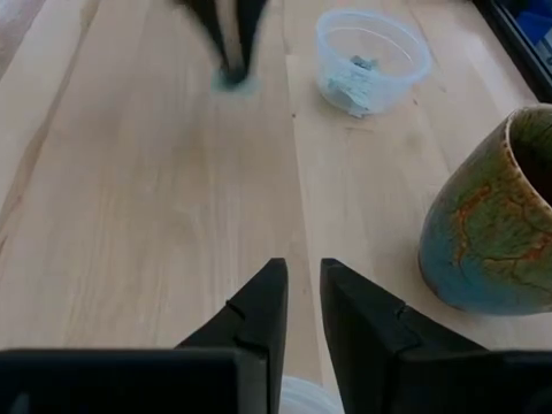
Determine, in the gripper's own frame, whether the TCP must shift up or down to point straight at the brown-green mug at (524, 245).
down
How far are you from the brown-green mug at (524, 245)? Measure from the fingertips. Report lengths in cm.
12.8
